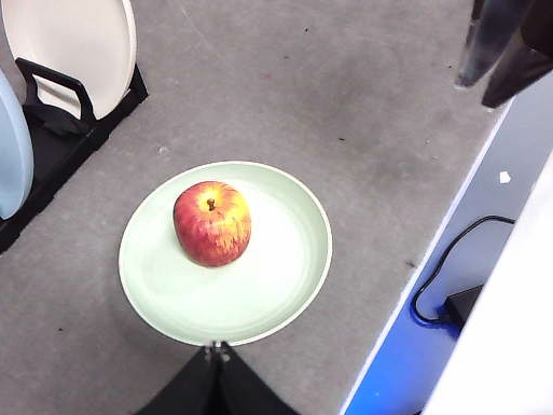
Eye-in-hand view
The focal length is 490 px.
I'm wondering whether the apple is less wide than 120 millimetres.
Yes

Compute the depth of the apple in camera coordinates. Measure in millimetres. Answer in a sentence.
It's about 426 millimetres away.

